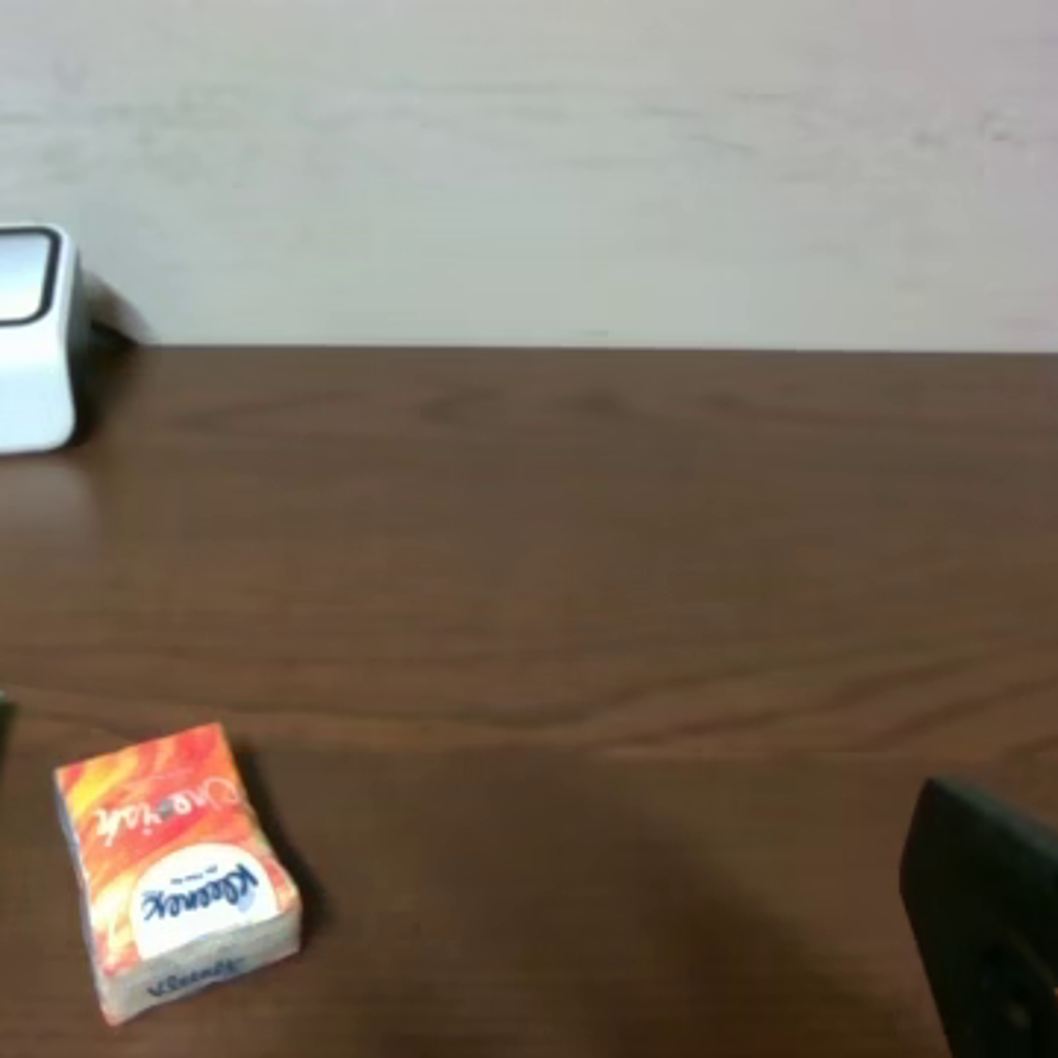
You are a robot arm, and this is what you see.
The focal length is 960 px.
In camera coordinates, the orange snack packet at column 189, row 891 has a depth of 9.5 inches.
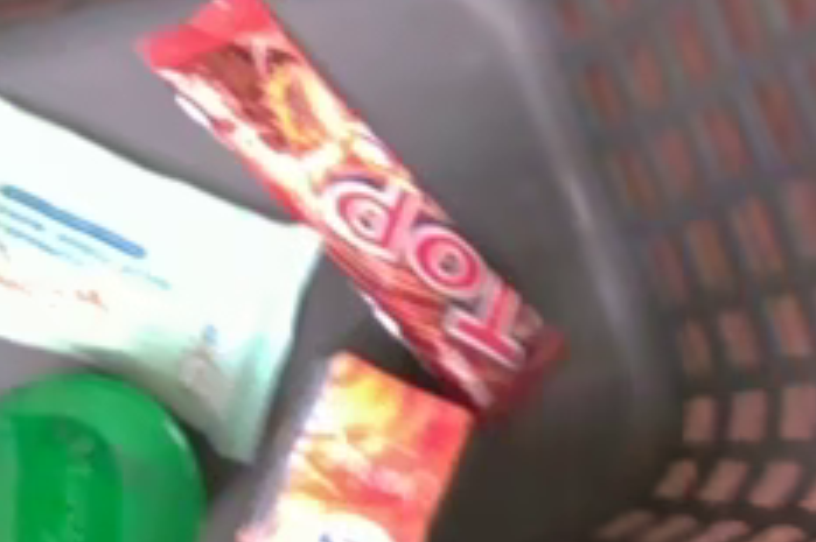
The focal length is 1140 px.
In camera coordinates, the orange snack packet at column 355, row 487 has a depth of 14.6 inches.
